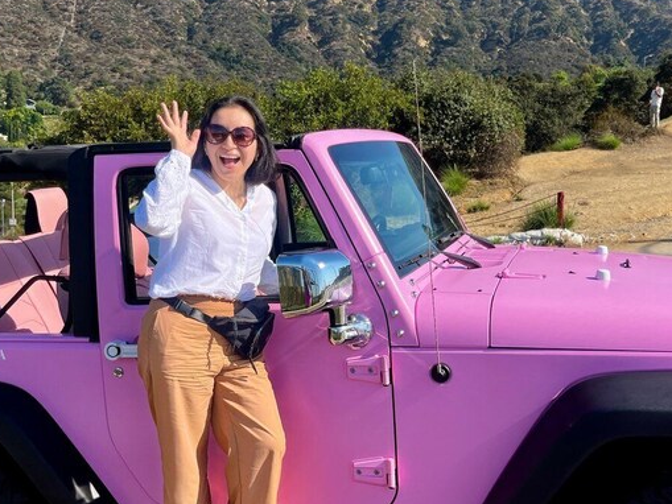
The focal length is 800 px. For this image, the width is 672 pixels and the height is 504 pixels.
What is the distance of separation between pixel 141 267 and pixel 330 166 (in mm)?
760

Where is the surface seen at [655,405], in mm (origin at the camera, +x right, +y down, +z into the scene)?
(903, 435, 2220)

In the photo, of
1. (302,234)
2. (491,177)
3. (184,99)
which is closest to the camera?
(302,234)

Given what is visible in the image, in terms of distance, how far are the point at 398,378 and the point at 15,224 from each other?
4.70 metres

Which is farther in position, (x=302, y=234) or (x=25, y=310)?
(x=25, y=310)

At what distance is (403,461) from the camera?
2523 mm

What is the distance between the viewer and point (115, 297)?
2.76 m

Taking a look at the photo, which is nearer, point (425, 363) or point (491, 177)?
point (425, 363)

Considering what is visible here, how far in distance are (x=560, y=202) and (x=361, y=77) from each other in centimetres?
1142

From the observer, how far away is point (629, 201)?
17.1 metres

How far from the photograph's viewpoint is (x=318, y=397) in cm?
258

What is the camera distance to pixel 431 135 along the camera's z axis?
2311cm

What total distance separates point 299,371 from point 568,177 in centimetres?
2084

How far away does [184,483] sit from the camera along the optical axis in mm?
2524

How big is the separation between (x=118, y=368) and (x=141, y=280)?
1.03ft

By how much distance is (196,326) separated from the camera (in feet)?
8.27

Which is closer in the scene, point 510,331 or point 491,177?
point 510,331

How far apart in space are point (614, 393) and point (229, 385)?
3.84 feet

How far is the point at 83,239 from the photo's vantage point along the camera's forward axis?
9.22 ft

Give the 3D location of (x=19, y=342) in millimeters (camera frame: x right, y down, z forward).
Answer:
(-1120, 320, 2863)

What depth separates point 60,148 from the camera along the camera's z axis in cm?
338

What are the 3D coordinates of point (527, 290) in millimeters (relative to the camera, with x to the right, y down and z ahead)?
(642, 130, 2644)

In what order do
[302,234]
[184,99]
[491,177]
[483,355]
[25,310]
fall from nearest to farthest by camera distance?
[483,355], [302,234], [25,310], [491,177], [184,99]
